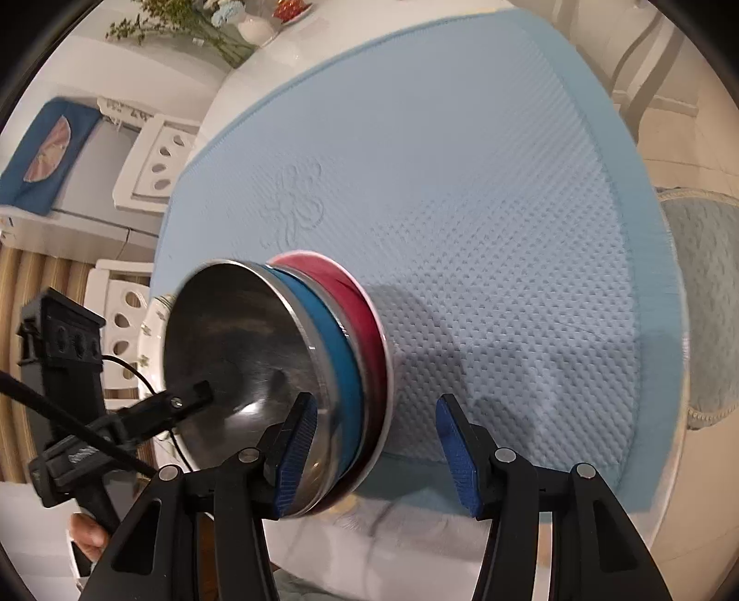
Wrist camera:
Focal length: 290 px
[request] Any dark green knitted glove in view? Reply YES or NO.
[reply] NO
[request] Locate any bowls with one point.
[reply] (153, 333)
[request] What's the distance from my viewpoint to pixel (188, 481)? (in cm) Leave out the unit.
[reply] 6.3
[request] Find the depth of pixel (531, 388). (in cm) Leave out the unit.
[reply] 13.5
